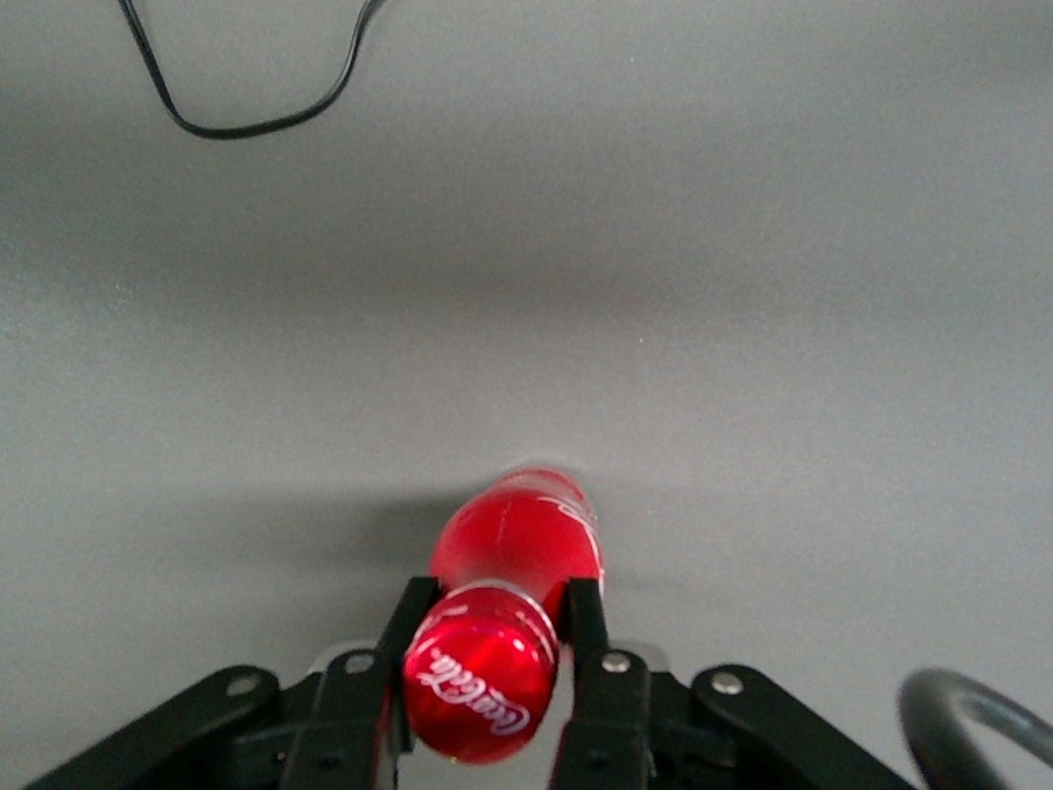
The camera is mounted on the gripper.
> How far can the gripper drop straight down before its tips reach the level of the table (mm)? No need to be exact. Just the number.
140
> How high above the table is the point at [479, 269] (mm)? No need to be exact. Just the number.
0
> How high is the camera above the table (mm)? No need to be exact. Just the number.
296
